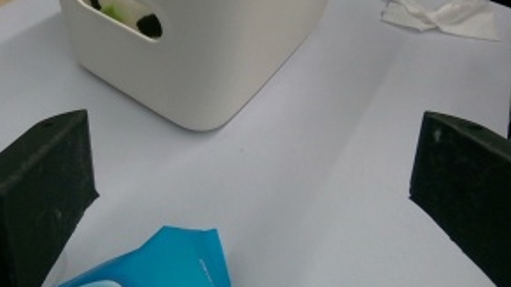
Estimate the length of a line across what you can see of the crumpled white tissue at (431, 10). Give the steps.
Actual span ≈ 14.1 cm
Endpoints: (384, 4), (495, 19)
Apparent span = sqrt((495 - 384)^2 + (19 - 4)^2) = 112 px
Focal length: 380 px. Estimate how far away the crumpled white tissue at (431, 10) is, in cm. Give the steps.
Distance = focal length * actual span / apparent span = 380 * 14.1 / 112 = 47.8 cm
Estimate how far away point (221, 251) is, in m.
0.220
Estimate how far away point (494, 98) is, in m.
0.382
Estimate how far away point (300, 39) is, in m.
0.384
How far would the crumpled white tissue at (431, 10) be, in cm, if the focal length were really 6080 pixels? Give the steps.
Distance = focal length * actual span / apparent span = 6080 * 14.1 / 112 = 765.4 cm
